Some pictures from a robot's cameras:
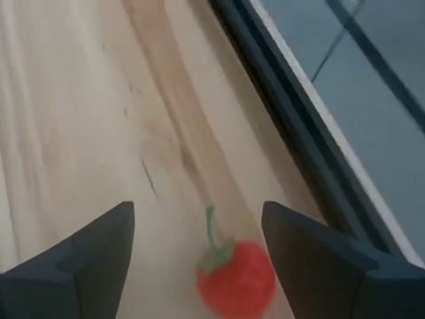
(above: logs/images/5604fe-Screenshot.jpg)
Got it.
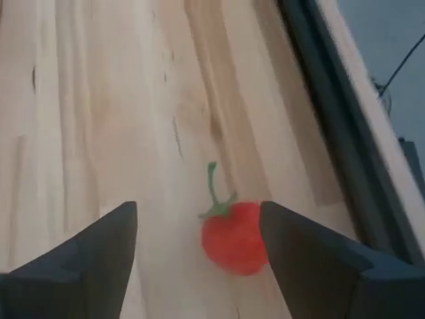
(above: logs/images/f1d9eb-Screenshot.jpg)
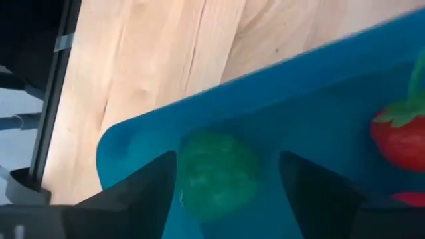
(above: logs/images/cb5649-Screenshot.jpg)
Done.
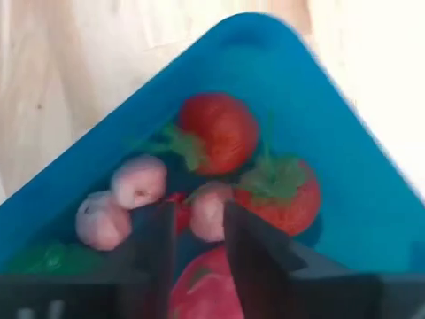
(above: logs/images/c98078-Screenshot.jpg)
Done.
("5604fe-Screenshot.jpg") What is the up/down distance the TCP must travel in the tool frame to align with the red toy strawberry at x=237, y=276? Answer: Down: 4.0 centimeters
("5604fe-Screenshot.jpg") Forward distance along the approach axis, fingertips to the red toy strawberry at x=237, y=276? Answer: Roughly 0.8 centimeters
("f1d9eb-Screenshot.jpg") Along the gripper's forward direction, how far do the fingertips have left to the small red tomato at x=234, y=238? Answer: Roughly 2.8 centimeters
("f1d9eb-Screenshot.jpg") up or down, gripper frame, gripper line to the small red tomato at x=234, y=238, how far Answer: Down: 3.3 centimeters
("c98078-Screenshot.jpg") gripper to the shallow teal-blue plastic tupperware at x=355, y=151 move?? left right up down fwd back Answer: Right: 9.1 centimeters; up: 0.4 centimeters; forward: 5.6 centimeters
